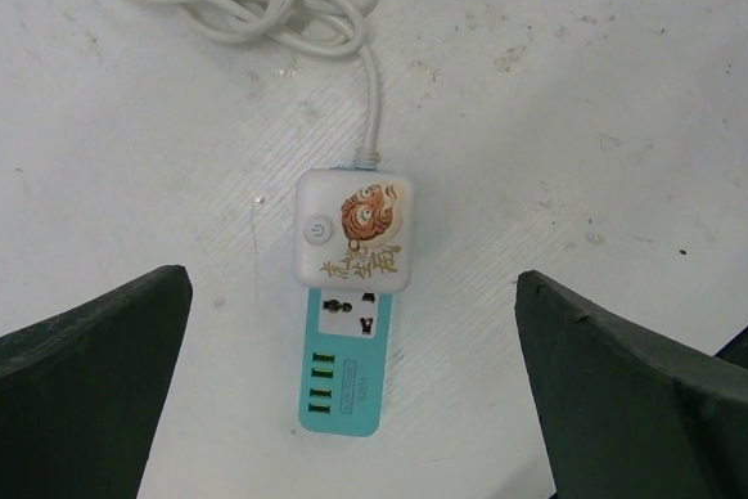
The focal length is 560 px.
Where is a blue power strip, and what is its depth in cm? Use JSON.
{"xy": [343, 359], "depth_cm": 32.8}
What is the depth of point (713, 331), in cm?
34.8
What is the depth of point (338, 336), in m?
0.327
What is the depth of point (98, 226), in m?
0.357
